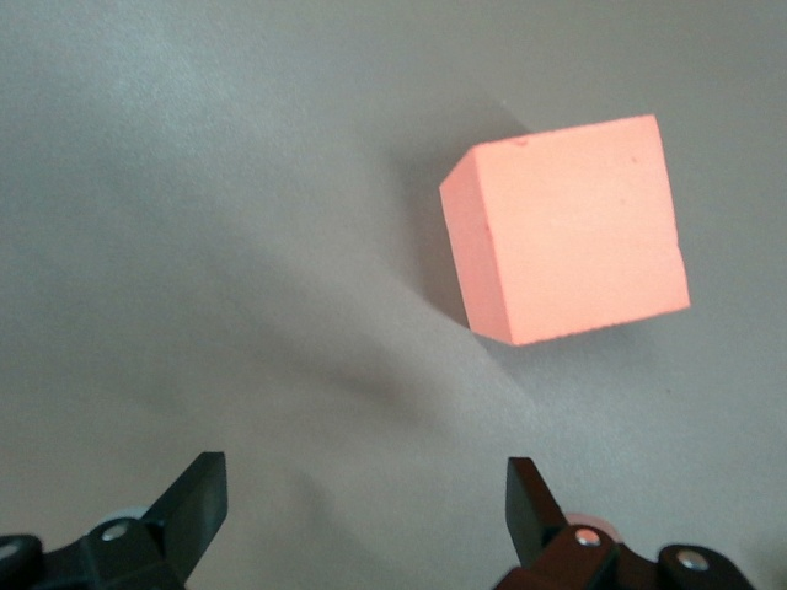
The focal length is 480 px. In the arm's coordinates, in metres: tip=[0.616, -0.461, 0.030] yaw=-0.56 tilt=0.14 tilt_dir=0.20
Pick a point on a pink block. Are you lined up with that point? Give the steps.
Pink block: at (561, 215)
Where the gripper would land: (364, 449)
Gap right in the image ≈ 0.059 m
Gap up in the image ≈ 0.087 m
Image right, in the arm's axes = (cos(yaw), sin(yaw)) = (cos(-0.56), sin(-0.56)) = (0.847, -0.531)
Image up, in the arm's axes = (-sin(yaw), cos(yaw)) = (0.531, 0.847)
Move = gap right · image right + gap up · image up = 0.059 · (0.847, -0.531) + 0.087 · (0.531, 0.847) = (0.096, 0.042) m
New position = tip + move = (0.616, -0.461) + (0.096, 0.042) = (0.712, -0.419) m
Distance to move = √(0.096² + 0.042²) = 0.105 m
Lined up (within 0.02 m)? 0.105 ≥ 0.02, so no
